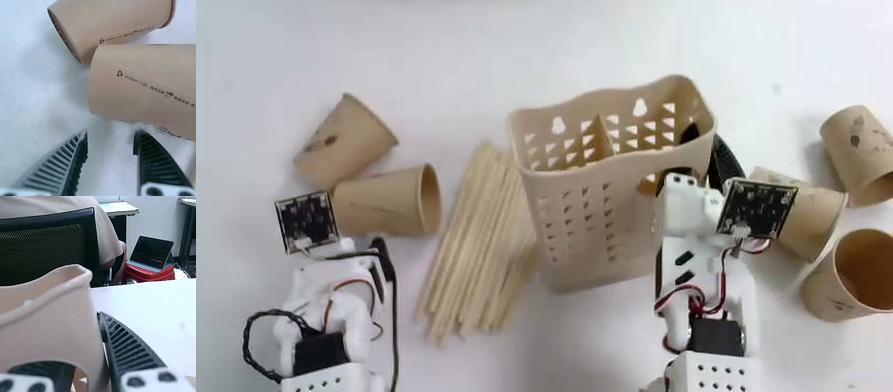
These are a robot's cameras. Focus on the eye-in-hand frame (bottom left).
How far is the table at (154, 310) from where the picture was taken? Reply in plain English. That's 0.381 metres.
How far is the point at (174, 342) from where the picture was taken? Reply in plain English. That's 0.309 metres.
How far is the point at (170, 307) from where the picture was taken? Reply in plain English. That's 0.385 metres.
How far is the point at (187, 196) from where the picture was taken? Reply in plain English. That's 1.726 metres.
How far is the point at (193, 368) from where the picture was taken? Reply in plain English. That's 0.268 metres.
